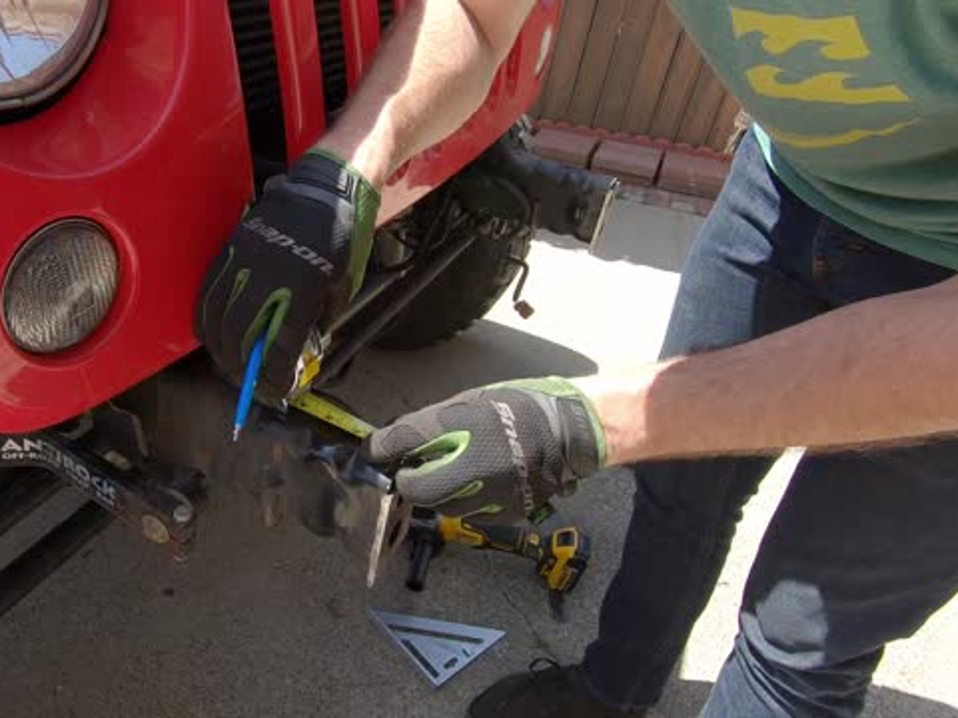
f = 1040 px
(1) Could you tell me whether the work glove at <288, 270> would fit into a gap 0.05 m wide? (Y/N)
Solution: N.
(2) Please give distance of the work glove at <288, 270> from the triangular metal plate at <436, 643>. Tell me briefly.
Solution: Roughly 0.70 m.
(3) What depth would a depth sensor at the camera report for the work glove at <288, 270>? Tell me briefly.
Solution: 0.90 m or so.
